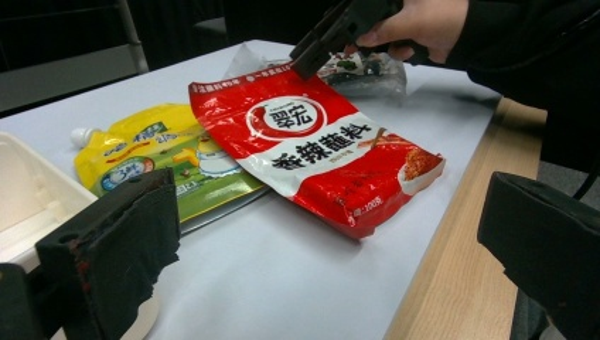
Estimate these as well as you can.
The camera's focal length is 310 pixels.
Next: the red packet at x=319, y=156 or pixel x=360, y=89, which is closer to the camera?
The red packet at x=319, y=156.

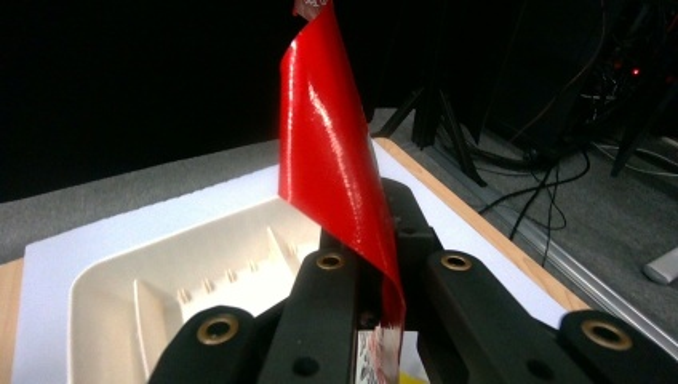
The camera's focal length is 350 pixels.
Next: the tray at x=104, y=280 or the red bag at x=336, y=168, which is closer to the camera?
The red bag.

